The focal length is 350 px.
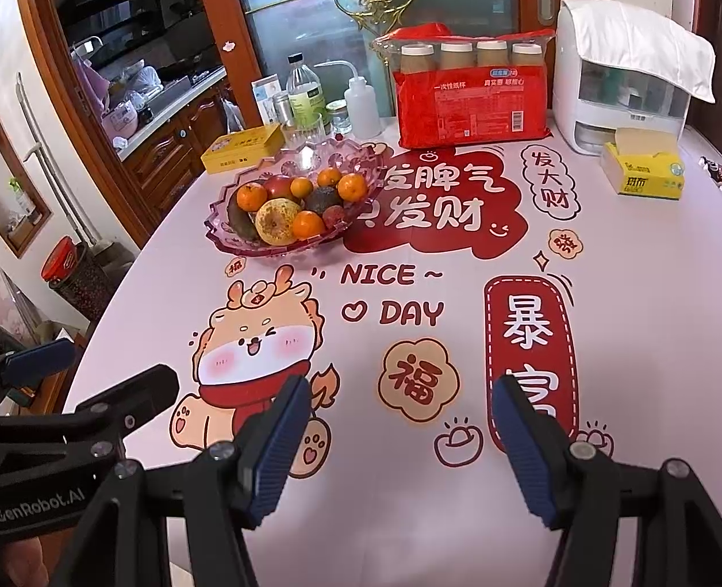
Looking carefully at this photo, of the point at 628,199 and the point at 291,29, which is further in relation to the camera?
the point at 291,29

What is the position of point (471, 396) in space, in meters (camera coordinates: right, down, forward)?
(0.103, 0.100, 0.314)

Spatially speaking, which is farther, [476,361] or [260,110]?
[260,110]

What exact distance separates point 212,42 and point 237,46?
144.5 cm

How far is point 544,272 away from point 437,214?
175mm

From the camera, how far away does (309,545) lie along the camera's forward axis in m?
0.255

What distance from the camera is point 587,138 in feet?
1.581

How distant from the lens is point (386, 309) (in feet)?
1.312

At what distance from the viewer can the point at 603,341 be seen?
1.013 feet

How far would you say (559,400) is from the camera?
287mm

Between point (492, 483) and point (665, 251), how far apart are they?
1.301 feet

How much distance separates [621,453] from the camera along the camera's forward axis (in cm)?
23.5

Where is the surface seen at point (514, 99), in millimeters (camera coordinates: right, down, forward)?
(262, -343, 507)

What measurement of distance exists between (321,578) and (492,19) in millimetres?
907

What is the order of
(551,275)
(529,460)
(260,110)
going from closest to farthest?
(529,460), (551,275), (260,110)

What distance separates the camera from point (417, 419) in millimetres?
312

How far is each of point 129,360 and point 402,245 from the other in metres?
0.438

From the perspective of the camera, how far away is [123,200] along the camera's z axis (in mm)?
1132

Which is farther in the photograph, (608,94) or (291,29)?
(291,29)

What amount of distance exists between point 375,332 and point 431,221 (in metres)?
0.189

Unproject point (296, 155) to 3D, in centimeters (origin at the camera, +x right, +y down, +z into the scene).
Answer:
(-11.5, -23.7, 56.9)

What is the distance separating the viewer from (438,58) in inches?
18.73

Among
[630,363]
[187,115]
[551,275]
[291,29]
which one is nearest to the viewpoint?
[630,363]
